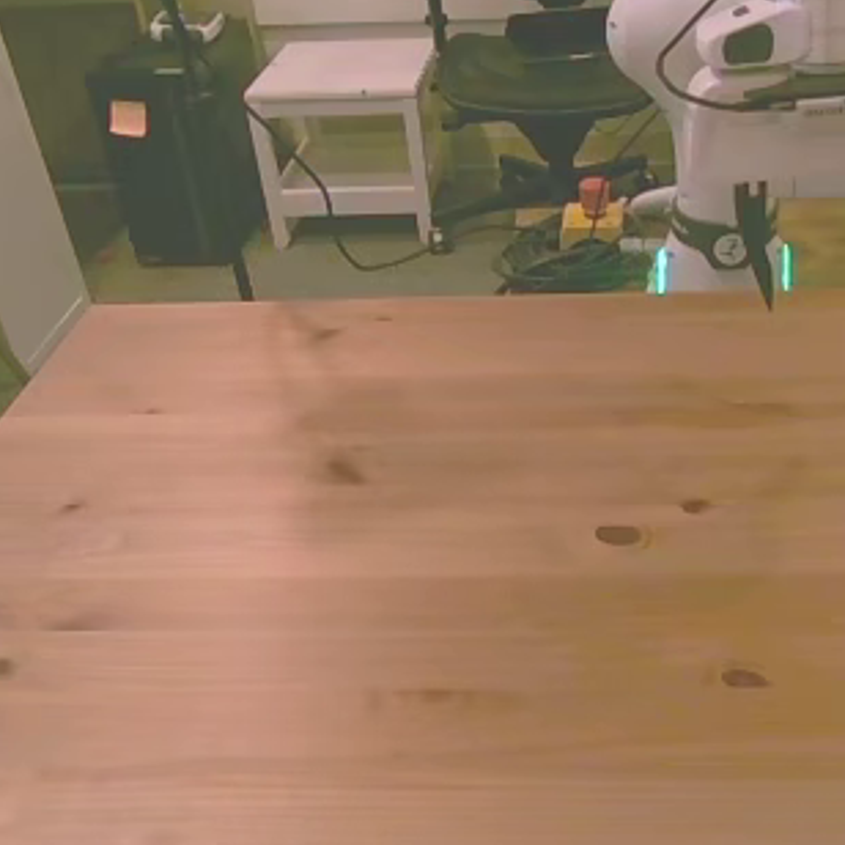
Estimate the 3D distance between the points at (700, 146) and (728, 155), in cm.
2.0
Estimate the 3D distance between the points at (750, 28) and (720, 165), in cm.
9.3
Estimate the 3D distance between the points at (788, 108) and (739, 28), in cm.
6.6
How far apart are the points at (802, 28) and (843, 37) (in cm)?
2.5
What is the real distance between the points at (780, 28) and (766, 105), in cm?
5.6
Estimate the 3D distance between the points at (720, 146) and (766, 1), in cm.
9.5
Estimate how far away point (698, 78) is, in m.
0.70
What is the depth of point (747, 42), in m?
0.67
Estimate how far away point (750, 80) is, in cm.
68.8
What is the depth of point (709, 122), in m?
0.71
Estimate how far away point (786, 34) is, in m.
0.67
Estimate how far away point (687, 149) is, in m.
0.72
